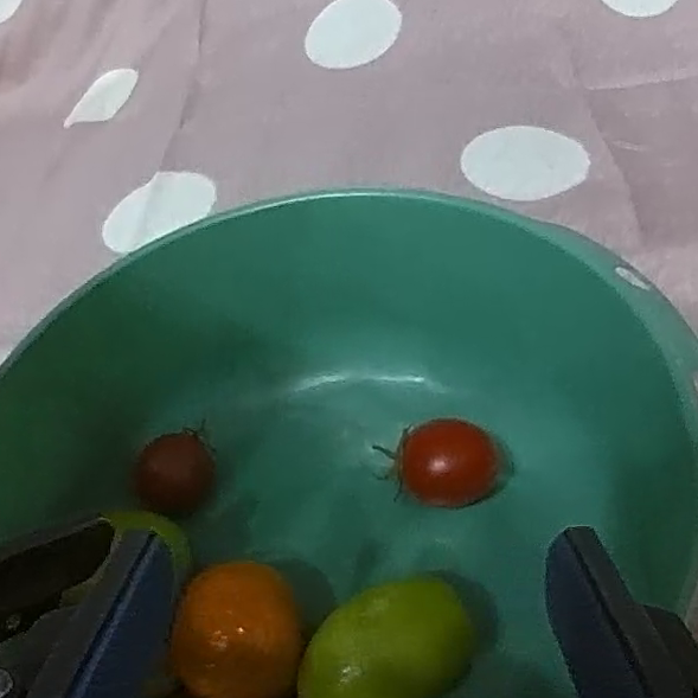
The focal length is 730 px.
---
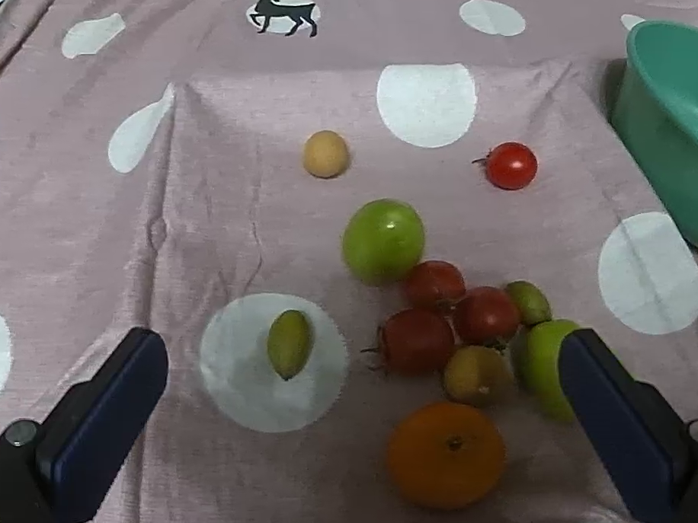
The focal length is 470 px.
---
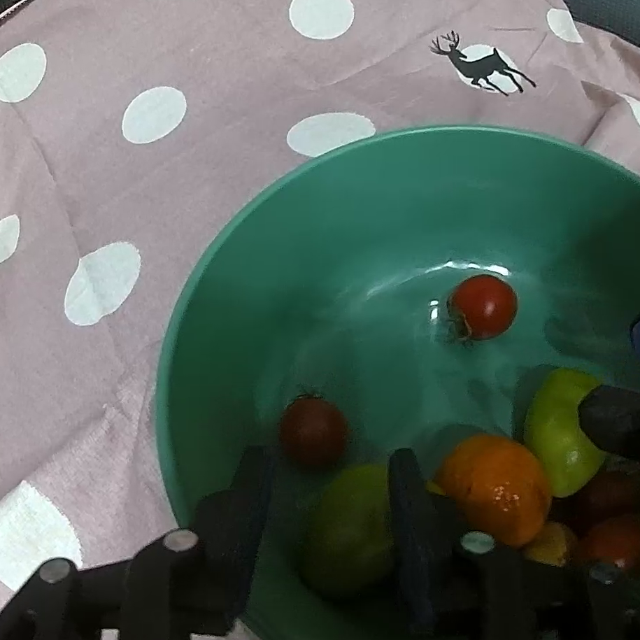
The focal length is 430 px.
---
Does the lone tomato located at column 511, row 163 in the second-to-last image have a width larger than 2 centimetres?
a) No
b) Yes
b)
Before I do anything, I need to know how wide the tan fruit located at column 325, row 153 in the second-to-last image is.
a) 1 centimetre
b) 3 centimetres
b)
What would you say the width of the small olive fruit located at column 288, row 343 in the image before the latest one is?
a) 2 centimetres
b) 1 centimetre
a)
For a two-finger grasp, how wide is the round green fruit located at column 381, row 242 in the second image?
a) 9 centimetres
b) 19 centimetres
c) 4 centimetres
c)
